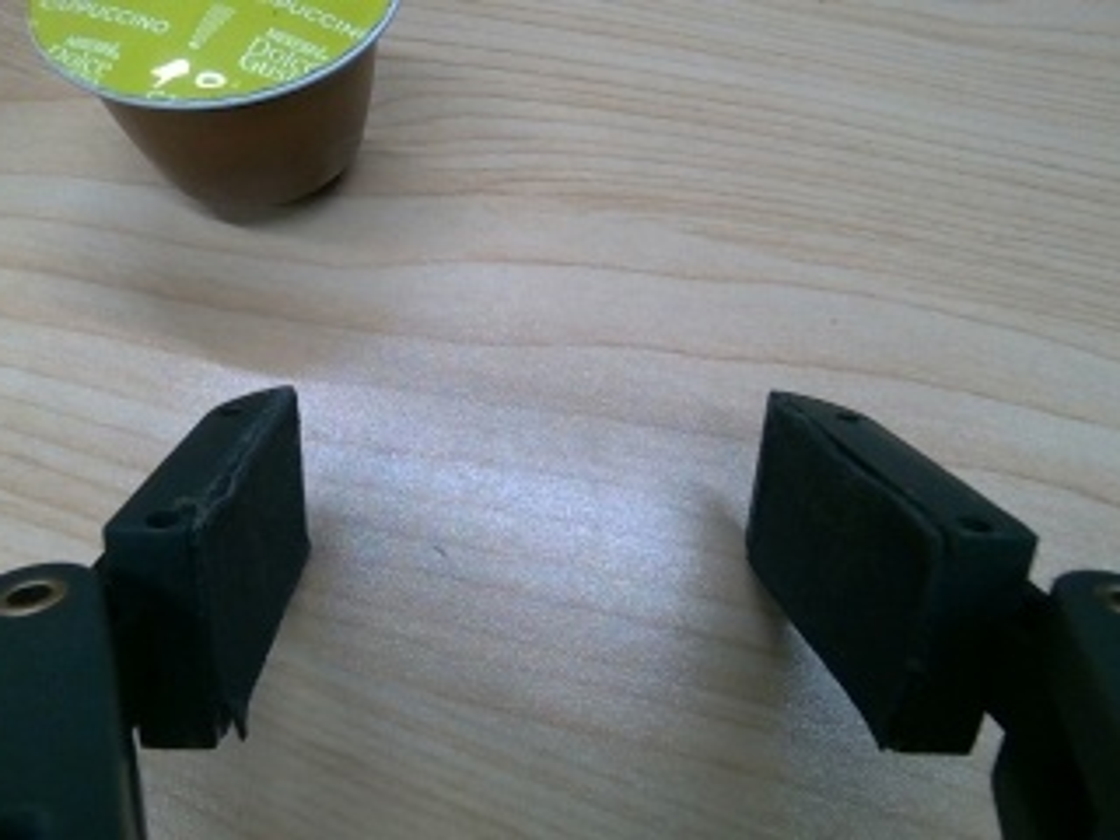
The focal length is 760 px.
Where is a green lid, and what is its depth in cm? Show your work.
Pixel: (173, 54)
Endpoints: (43, 54), (355, 54)
Apparent size = 355 - 43 = 312 px
Physical size: about 4.2 cm
Distance from the camera = focal length * physical size / apparent size = 760 * 4.2 / 312 = 10.2 cm
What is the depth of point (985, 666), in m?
0.063
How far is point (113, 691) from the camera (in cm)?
5.0
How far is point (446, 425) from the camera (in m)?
0.115
